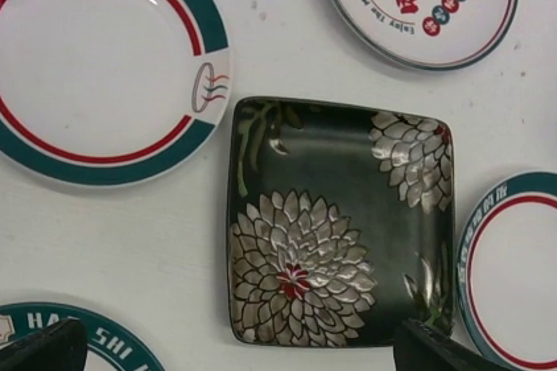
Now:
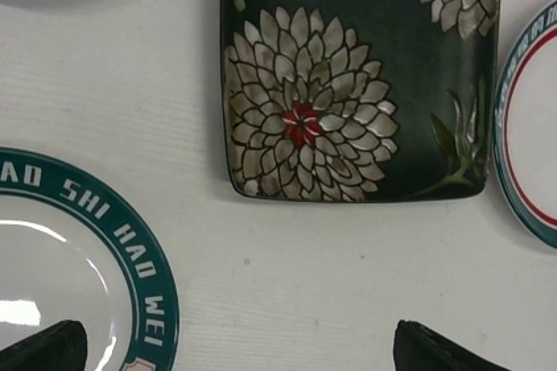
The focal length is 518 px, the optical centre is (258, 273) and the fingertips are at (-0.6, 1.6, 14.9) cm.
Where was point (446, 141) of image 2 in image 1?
[417, 295]
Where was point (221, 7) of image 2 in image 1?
[228, 194]
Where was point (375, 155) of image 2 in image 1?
[356, 306]
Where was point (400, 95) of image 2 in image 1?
[376, 257]
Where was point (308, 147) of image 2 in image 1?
[298, 300]
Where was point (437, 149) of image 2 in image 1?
[410, 302]
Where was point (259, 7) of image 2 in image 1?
[258, 192]
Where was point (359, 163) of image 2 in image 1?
[342, 313]
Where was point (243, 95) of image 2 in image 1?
[244, 260]
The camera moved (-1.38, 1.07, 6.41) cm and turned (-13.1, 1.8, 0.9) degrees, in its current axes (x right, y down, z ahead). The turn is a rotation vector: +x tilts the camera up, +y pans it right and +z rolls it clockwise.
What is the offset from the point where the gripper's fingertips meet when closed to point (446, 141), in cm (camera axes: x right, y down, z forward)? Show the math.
In image 1: (417, 295)
Lens distortion: small
Corrected for the turn = (417, 295) rotated by (13.1, -1.8, -0.9) degrees = (401, 173)
Disparity in x = 401 - 446 = -45 px
Pixels from centre = 401 - 258 = 143 px
Depth = (focal length * move right - pixels from centre * move ahead) / disparity = (518 * (-1.38) - 143 * 6.41) / (-45) = (-714.84 - 916.63) / (-45) = -1631.47 / (-45) = 36.3 cm
Right of the camera ≈ 13.3 cm
Down from the camera ≈ -9.3 cm
Offset = (right, down, depth) - fingertips = (13.3, -9.3, 36.3) - (-0.6, 1.6, 14.9) = (13.9, -10.9, 21.4) cm
Between the fingers? no
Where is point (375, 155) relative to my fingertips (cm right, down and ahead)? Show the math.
In image 1: (356, 306)
Lens distortion: small
Corrected for the turn = (356, 306) rotated by (13.1, -1.8, -0.9) degrees = (340, 185)
Disparity in x = 340 - 375 = -35 px
Pixels from centre = 340 - 258 = 82 px
Depth = (focal length * move right - pixels from centre * move ahead) / disparity = (518 * (-1.38) - 82 * 6.41) / (-35) = (-714.84 - 525.62) / (-35) = -1240.46 / (-35) = 35.4 cm
Right of the camera = (x - centre x) * depth / focal length = (375 - 258) * 35.4 / 518 = 8.0 cm
Down from the camera = (y - centre y) * depth / focal length = (155 - 273) * 35.4 / 518 = -8.1 cm
Offset = (right, down, depth) - fingertips = (8.0, -8.1, 35.4) - (-0.6, 1.6, 14.9) = (8.6, -9.7, 20.5) cm
Between the fingers? no
